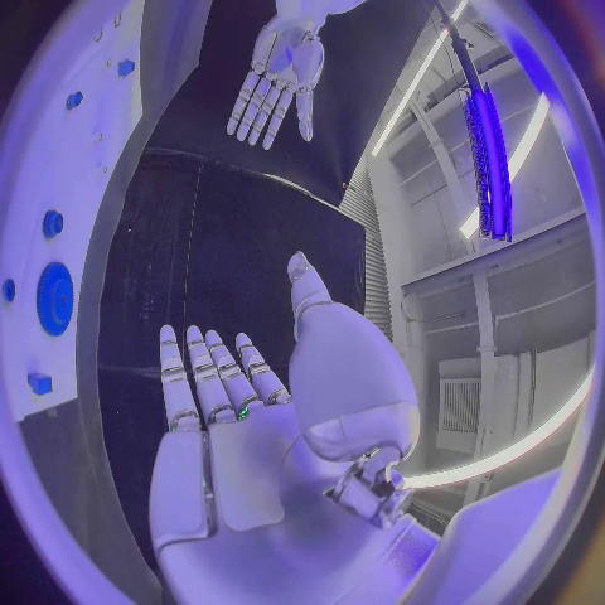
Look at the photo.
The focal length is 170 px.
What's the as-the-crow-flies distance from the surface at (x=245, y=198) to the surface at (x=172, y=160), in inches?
16.1 in
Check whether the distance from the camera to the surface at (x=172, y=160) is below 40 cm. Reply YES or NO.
NO
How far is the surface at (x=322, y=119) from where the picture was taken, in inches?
31.3 in
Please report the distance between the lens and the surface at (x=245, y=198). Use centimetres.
75.7 cm
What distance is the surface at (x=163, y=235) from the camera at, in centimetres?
57.8 cm
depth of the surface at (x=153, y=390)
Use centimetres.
53.1 cm
